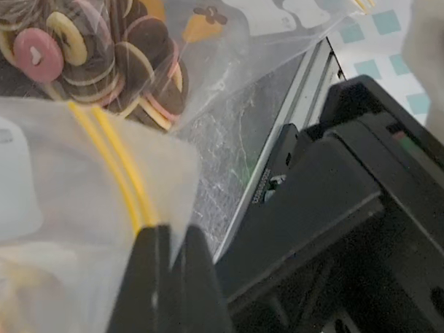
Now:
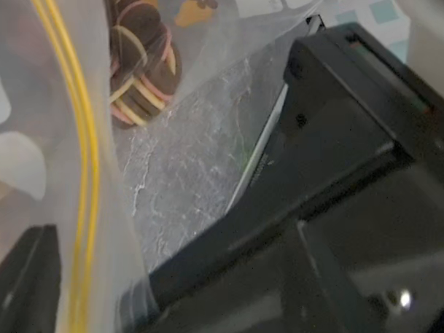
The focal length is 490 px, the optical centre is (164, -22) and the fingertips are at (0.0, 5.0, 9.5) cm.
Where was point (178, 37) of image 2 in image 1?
[185, 53]
